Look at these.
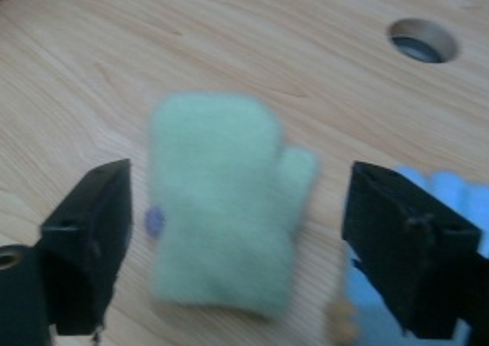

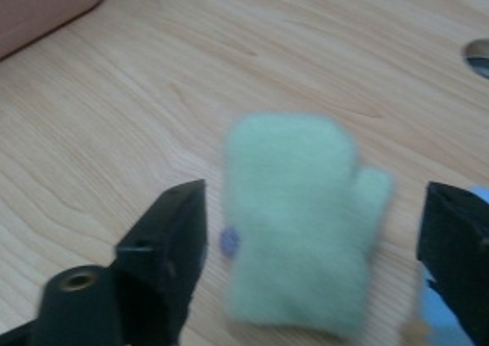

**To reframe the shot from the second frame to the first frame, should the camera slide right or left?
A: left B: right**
B

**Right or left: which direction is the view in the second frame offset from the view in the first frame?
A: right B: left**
B

